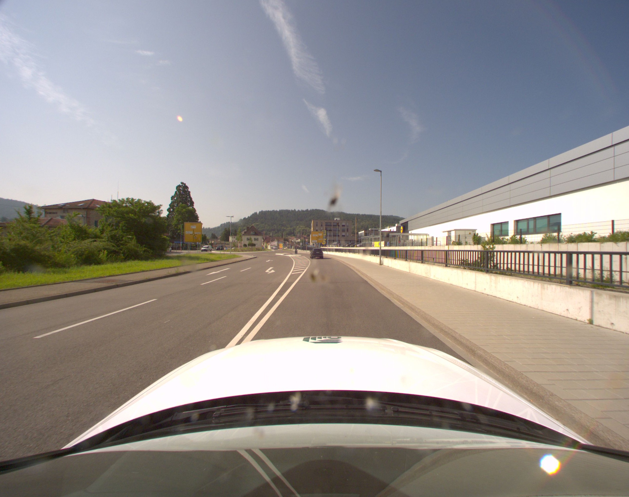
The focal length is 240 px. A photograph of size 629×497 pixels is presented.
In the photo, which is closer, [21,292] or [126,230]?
[21,292]

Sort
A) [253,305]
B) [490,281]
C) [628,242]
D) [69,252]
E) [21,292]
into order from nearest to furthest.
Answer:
[253,305]
[490,281]
[21,292]
[628,242]
[69,252]

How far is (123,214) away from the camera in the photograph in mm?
23083

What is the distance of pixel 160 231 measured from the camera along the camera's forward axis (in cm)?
2782

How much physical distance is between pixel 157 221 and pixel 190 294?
2461cm

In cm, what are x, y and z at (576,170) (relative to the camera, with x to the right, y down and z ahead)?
(1828, -534, 1671)

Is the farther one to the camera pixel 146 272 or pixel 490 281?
pixel 146 272

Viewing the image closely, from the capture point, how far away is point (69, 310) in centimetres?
622

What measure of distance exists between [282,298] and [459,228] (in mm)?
33023

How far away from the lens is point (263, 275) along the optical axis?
14.0 m

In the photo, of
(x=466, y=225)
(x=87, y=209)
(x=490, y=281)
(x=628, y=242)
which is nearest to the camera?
(x=490, y=281)

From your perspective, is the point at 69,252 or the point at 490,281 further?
the point at 69,252

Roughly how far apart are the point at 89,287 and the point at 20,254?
6084mm

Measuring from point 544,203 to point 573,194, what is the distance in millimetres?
2292

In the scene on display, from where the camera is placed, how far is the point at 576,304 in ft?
15.0

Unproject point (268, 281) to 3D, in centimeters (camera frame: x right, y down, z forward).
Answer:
(-238, 161, 1120)

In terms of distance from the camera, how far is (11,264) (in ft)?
36.4

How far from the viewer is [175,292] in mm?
8494

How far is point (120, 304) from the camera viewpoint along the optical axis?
22.2ft

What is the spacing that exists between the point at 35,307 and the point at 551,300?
13.2 meters

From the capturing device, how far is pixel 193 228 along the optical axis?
43.2 m

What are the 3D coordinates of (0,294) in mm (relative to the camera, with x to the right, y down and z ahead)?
(-10197, 1491, 7528)

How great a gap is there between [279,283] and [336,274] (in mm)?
4242
